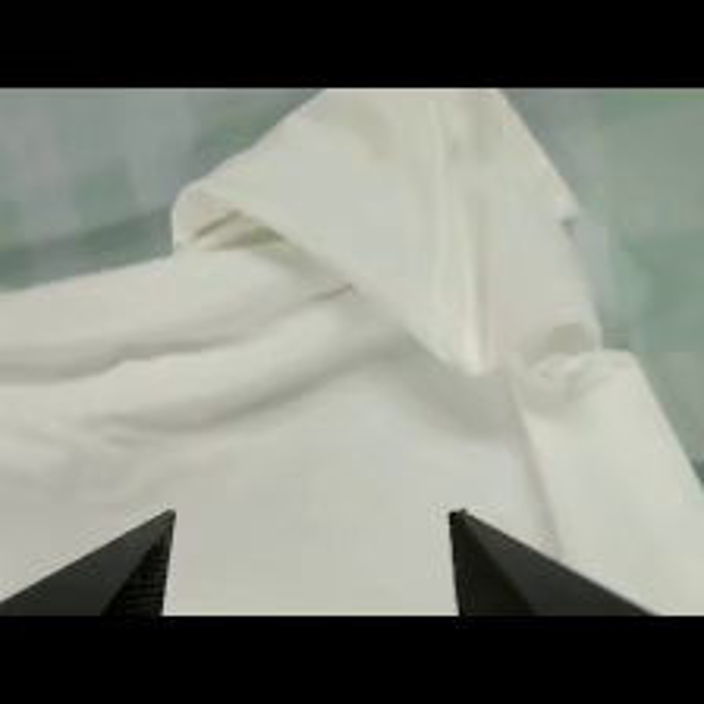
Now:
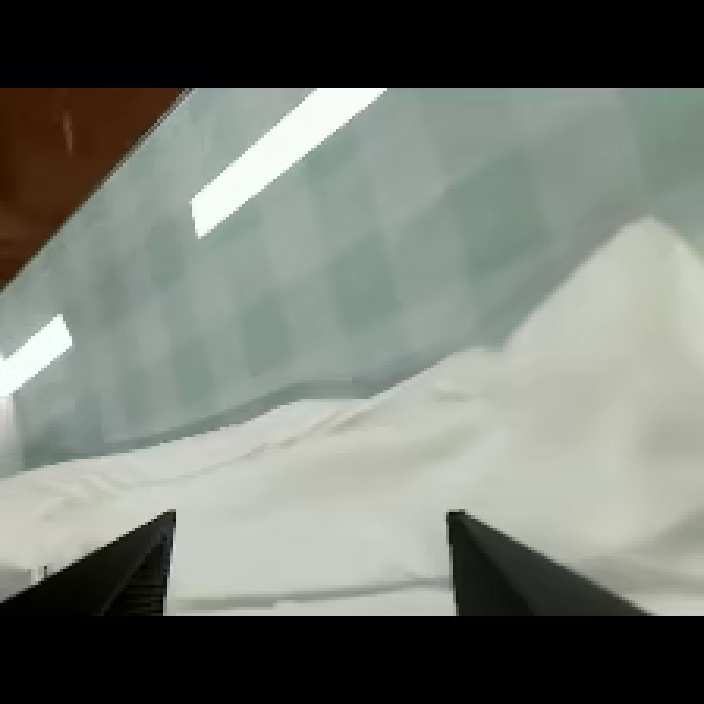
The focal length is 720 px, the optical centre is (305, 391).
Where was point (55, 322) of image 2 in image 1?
out of view
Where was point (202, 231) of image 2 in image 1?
out of view
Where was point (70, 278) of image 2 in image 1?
out of view
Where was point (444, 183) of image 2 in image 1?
out of view
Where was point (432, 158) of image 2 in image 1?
out of view
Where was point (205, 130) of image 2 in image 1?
out of view
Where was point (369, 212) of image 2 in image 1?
out of view
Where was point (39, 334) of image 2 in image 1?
out of view
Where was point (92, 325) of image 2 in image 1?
out of view
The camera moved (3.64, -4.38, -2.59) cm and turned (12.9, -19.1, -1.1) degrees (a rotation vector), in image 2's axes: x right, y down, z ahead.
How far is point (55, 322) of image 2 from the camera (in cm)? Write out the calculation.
Same point in image 1: out of view, so can't triangulate
Depth by eye ≈ 60.8 cm
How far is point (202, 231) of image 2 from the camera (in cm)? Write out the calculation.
Same point in image 1: out of view, so can't triangulate
Depth by eye ≈ 43.8 cm
